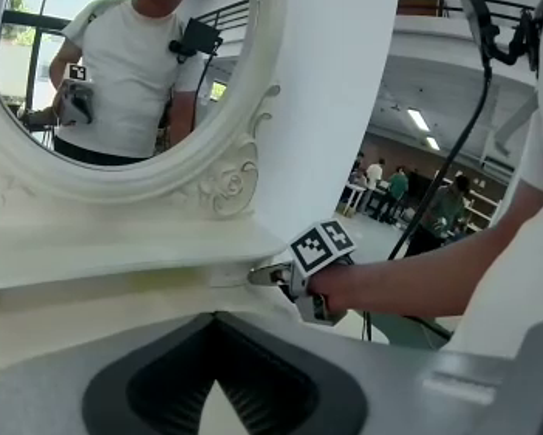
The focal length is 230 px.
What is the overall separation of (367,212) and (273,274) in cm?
626.4

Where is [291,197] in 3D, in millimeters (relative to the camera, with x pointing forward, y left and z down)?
(730, -62, -61)

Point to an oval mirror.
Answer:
[124, 42]

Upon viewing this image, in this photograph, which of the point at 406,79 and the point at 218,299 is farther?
the point at 406,79

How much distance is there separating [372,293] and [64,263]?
1.414ft

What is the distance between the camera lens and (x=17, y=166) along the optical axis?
189mm

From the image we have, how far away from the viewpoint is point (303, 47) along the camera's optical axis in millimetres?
488

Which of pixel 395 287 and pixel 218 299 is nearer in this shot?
pixel 395 287

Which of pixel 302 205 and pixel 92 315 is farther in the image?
pixel 302 205

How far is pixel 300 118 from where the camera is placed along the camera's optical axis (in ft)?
1.939

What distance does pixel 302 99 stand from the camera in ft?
1.853

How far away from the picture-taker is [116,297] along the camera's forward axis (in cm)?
32.2

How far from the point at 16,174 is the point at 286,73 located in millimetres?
551

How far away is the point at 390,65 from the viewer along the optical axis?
120.71 inches

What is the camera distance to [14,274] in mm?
168

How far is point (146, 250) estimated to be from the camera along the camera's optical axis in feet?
1.106

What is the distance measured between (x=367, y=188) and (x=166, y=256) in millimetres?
6212

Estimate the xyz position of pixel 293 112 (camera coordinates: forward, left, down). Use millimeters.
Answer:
(559, -62, -258)
